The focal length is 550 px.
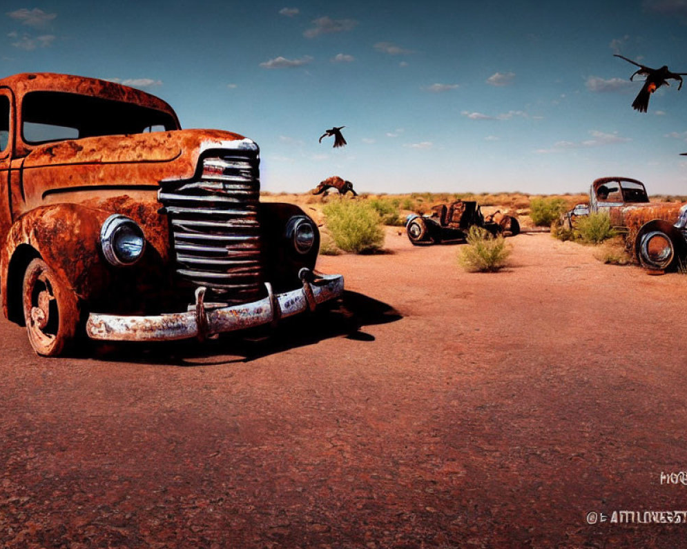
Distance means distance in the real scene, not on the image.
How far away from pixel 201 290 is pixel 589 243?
12.3 meters

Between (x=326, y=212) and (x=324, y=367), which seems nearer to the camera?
(x=324, y=367)

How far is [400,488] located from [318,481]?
36cm

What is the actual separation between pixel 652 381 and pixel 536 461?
5.65 ft

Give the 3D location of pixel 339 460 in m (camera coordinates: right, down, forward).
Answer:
(-0.02, 0.90, 2.63)

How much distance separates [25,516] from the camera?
2.09 m

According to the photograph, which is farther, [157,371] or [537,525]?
[157,371]

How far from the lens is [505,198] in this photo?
4752 cm

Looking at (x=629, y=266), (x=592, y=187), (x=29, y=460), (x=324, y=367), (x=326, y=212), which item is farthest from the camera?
(x=326, y=212)

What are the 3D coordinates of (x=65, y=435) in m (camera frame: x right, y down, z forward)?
(-1.45, 0.84, 2.85)

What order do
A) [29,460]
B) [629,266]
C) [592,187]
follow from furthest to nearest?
1. [592,187]
2. [629,266]
3. [29,460]

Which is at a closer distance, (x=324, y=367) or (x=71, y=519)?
(x=71, y=519)

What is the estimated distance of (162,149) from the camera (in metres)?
4.31

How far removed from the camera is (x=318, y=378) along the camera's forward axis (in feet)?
12.7

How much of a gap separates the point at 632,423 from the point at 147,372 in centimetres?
318

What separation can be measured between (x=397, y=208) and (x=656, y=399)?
2432 centimetres

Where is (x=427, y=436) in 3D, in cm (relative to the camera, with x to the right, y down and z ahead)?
(45, 86, 291)

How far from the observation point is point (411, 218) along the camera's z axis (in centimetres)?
1584

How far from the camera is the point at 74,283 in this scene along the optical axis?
3821 mm

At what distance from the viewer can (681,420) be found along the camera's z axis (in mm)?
3133

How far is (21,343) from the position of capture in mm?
4634

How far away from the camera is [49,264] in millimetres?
3882

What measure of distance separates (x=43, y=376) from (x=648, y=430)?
3.83 metres
